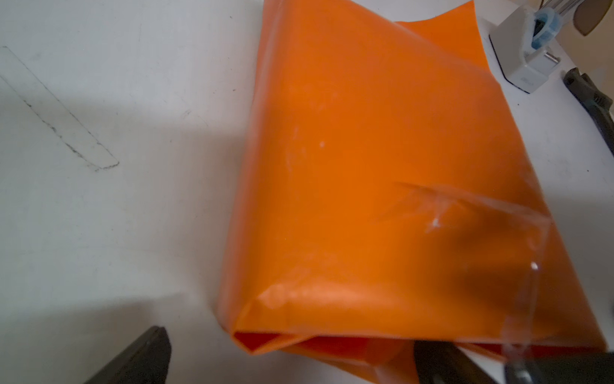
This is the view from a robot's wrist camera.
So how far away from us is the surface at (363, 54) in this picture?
135 millimetres.
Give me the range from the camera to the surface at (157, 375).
Roughly 84 millimetres from the viewpoint.
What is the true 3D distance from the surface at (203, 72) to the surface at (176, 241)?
Around 111 millimetres.
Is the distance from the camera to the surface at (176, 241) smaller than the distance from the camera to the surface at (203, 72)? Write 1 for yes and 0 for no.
1
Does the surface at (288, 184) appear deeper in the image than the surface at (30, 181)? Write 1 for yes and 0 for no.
0
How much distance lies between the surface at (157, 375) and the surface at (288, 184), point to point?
It comes to 77 millimetres.
